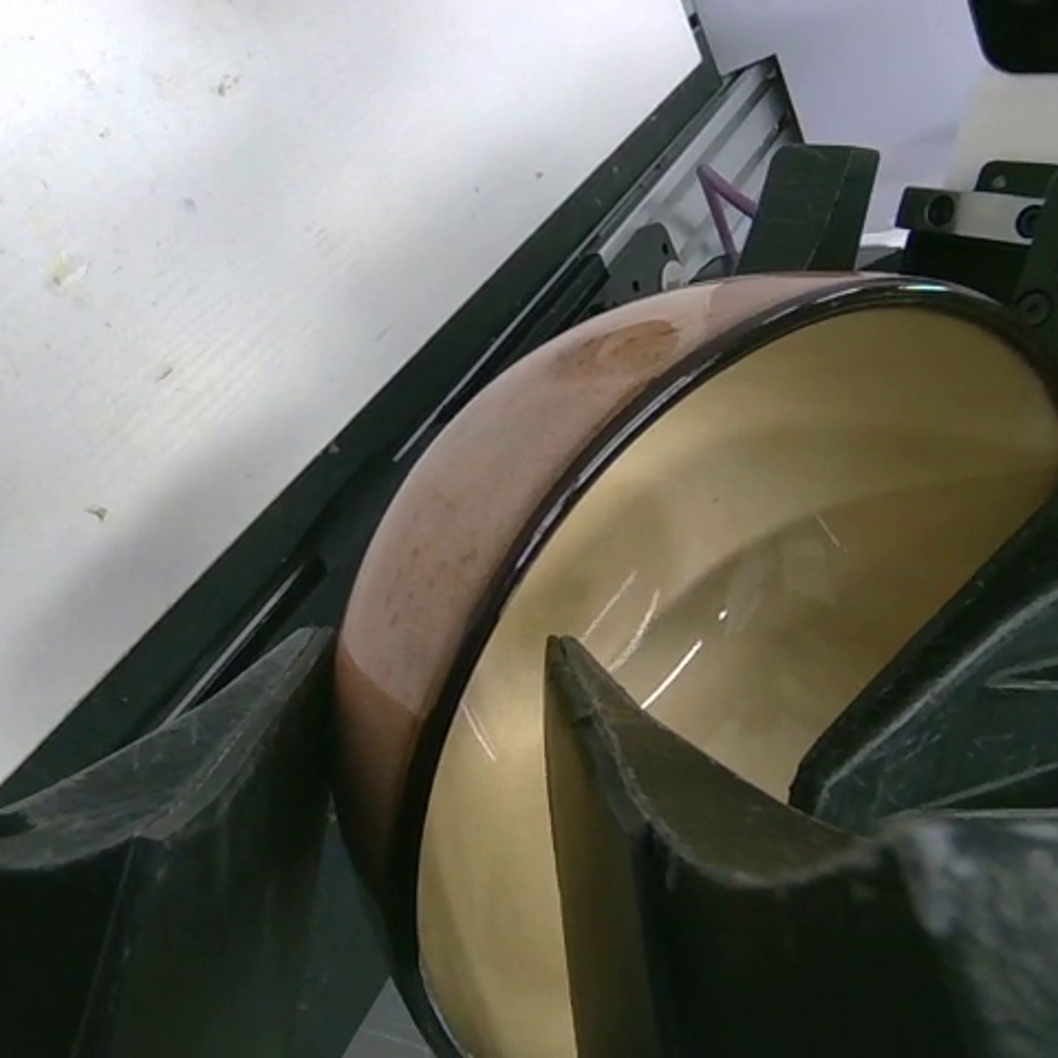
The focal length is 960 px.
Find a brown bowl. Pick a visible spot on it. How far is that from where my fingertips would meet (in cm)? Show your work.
Where the fingertips would meet: at (440, 649), depth ≈ 14.9 cm
Brown bowl: at (728, 486), depth ≈ 16.0 cm
Forward = object depth - fingertip depth = 16.0 - 14.9 = 1.1 cm
Right of the fingertips ≈ 4.8 cm
Down from the fingertips ≈ -2.6 cm
Distance = √(forward² + right² + down²) = √(1.1² + 4.8² + (-2.6)²) = 5.6 cm
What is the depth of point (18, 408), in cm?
26.9
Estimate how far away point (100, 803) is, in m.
0.080
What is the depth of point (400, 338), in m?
0.379
